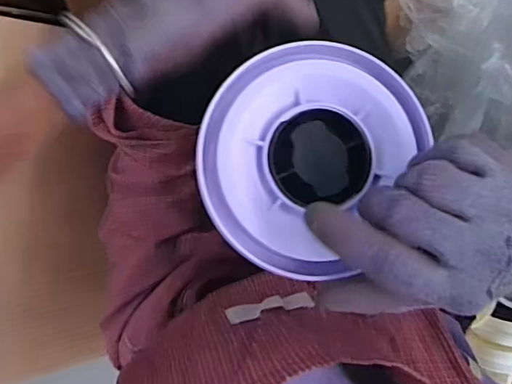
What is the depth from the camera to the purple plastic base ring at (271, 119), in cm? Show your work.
Opposite edges: (367, 53), (245, 259)
True size across the view ≈ 14.1 cm
Size in pixels = sqrt((367 - 245)^2 + (259 - 53)^2) = 239 px
Focal length ≈ 480 px
Distance from the camera = focal length * true size / size in pixels = 480 * 14.1 / 239 = 28.3 cm
